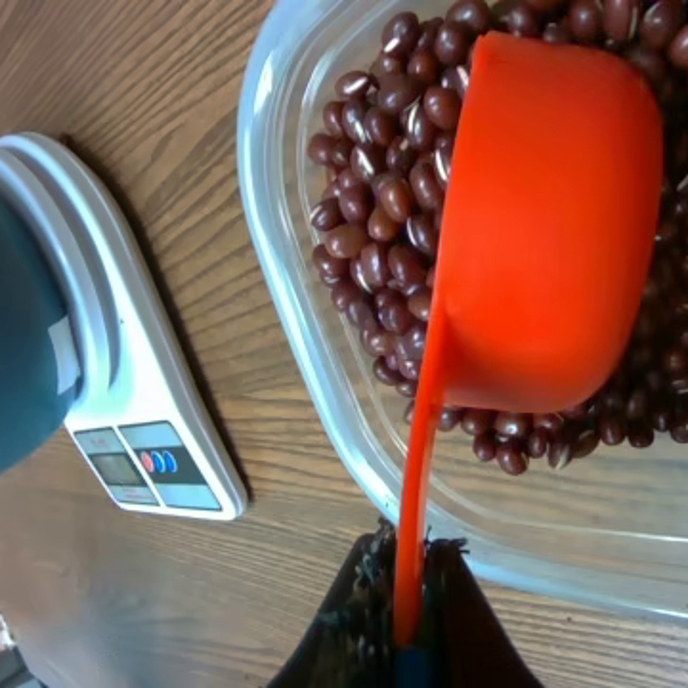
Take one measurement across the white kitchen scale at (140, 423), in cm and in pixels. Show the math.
Actual size ≈ 21.2 cm
Edge pixels: (13, 137), (180, 514)
Size in pixels = √((180 − 13)² + (514 − 137)²) = 412 px
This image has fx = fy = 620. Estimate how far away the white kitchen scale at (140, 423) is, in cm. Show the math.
Depth = focal length × actual size / size in pixels = 620 × 21.2 / 412 = 31.9 cm
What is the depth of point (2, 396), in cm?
25.8
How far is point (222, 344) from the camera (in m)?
0.290
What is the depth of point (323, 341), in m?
0.131
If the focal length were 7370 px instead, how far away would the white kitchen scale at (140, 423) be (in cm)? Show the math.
Depth = focal length × actual size / size in pixels = 7370 × 21.2 / 412 = 379.2 cm
